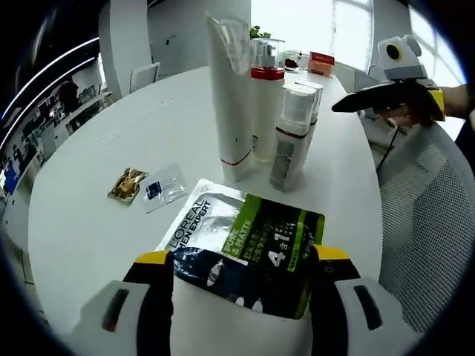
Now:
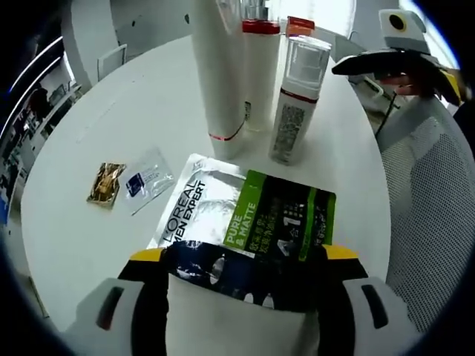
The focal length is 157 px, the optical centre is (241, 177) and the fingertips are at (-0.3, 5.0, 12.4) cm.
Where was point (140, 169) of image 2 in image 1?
[159, 178]
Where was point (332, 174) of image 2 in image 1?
[325, 199]
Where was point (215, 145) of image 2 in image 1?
[225, 168]
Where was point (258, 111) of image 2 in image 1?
[264, 144]
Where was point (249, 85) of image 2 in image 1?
[256, 122]
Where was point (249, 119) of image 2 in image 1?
[255, 150]
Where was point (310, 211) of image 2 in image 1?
[299, 230]
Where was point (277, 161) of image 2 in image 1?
[275, 187]
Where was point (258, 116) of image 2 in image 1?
[264, 148]
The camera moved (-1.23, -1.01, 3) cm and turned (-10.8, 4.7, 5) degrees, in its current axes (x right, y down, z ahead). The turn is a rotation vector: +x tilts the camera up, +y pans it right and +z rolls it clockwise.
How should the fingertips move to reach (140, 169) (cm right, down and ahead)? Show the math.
In image 1: (159, 178)
Lens distortion: too large to triangulate
Depth by eye ≈ 16.4 cm
Right of the camera ≈ -12.4 cm
Down from the camera ≈ -1.0 cm
Offset = (right, down, depth) - fingertips = (-12.4, -1.0, 16.4) - (-0.3, 5.0, 12.4) = (-12.1, -6.0, 4.0) cm
Between the fingers? no
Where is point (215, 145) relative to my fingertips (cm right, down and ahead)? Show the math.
In image 1: (225, 168)
Lens distortion: small
With the camera's turn undone = (225, 168) rotated by (10.8, -4.7, -5) degrees = (209, 139)
Shift in x = 209 - 215 = -6 px, too small to triangulate
Depth by eye ≈ 15.3 cm
Right of the camera = (x - centre x) * depth / focal length = (215 - 241) * 15.3 / 157 = -2.5 cm
Down from the camera = (y - centre y) * depth / focal length = (145 - 177) * 15.3 / 157 = -3.1 cm
Offset = (right, down, depth) - fingertips = (-2.5, -3.1, 15.3) - (-0.3, 5.0, 12.4) = (-2.2, -8.1, 2.9) cm
Between the fingers? no
